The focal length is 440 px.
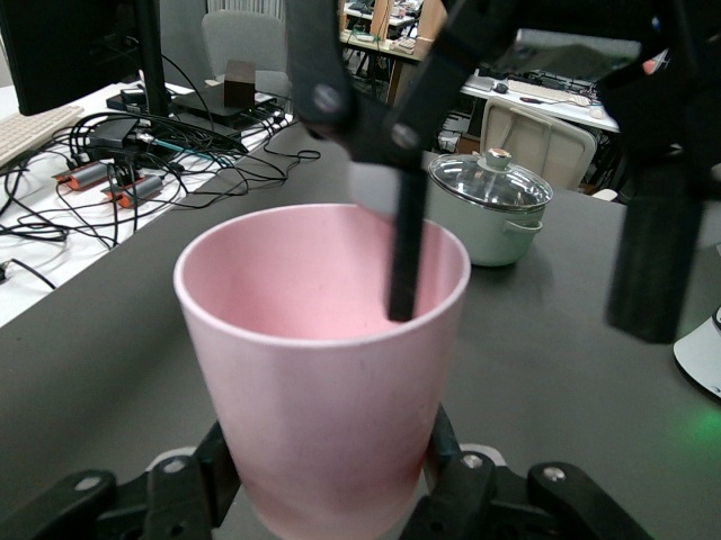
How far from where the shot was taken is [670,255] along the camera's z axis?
0.467 ft

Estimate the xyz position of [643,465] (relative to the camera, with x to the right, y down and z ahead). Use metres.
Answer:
(0.354, 0.241, 0.547)

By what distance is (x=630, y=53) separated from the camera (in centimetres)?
12.1

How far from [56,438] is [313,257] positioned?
464 millimetres

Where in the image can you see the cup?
[328, 338]

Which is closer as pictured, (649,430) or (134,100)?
(649,430)

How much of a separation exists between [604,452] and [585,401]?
0.265ft

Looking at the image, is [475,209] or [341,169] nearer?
[475,209]

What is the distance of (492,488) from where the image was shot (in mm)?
104

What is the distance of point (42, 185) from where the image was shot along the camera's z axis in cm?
81.4

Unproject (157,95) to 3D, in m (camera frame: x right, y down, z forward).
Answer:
(-0.444, -0.386, 0.929)

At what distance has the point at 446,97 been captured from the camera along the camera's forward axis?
110 millimetres

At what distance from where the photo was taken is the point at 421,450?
0.392ft

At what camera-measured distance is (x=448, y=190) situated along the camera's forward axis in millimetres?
778

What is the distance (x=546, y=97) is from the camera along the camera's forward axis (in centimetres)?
223.1

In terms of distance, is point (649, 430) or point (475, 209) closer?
point (649, 430)

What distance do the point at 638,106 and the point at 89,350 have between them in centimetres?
60.8

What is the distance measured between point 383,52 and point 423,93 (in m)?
2.647
